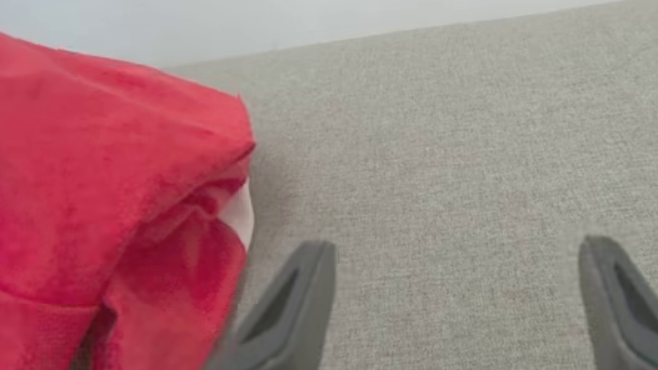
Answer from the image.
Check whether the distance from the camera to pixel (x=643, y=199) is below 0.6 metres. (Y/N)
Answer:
Y.
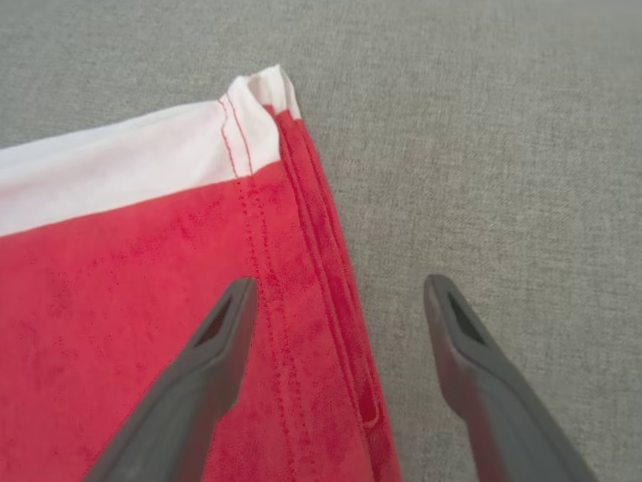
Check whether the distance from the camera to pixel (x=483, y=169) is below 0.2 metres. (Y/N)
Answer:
Y.
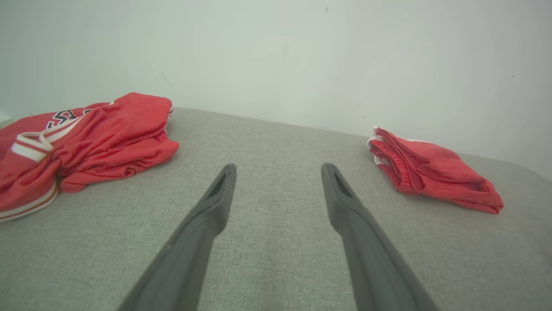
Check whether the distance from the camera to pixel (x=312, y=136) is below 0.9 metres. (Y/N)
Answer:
Y.
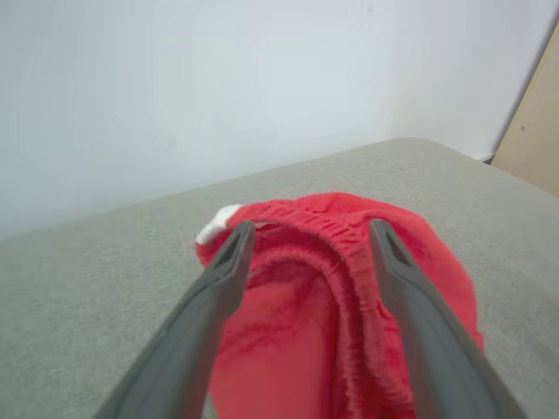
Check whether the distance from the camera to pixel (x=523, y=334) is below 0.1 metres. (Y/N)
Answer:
N.
